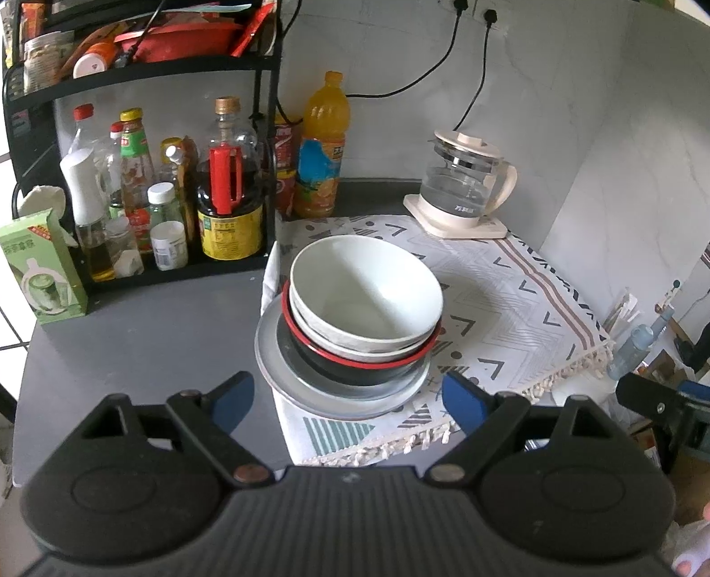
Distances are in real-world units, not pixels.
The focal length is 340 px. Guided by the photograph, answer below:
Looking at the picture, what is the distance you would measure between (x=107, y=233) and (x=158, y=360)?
0.201 meters

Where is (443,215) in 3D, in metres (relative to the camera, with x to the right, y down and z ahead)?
(0.184, -0.152, 0.667)

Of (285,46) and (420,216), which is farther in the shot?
(420,216)

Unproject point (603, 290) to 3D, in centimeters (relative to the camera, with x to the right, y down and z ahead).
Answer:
(94.3, 0.1, 101.9)

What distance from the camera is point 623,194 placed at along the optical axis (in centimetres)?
87.3

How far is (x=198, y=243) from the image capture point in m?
0.495

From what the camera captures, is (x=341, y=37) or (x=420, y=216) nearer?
(x=341, y=37)

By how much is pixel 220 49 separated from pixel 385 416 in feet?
1.612

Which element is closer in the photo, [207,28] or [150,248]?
[207,28]

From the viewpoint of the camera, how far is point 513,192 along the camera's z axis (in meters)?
0.972

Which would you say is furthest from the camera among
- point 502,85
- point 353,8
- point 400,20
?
point 502,85

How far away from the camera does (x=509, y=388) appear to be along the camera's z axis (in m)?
0.430

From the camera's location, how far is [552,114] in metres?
0.791

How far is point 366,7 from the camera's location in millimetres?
459

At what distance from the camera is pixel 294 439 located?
1.070 feet

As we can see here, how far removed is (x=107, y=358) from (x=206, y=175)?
11.26 inches

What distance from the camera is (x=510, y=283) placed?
60.9cm

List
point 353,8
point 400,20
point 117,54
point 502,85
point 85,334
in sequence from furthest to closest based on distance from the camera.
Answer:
point 502,85
point 400,20
point 353,8
point 85,334
point 117,54

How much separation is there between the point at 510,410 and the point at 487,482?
0.123 feet

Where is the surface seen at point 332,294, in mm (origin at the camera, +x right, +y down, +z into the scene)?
(-26, 7, 391)

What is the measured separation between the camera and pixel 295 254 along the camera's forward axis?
0.555 meters

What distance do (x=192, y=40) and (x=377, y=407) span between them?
473 mm

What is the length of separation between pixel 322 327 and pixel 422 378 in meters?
0.144
